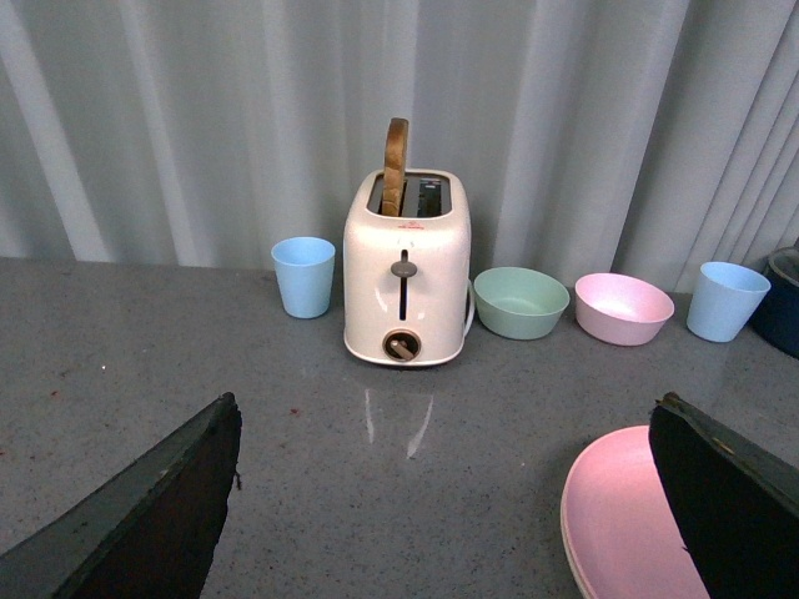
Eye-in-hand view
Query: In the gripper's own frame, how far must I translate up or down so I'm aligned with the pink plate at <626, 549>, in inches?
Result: down 10.9 in
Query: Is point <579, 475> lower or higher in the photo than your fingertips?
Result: lower
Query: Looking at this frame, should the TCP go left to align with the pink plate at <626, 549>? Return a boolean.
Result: false
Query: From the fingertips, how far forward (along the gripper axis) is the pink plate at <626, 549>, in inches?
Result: 6.1 in
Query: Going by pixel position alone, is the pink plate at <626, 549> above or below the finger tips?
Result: below
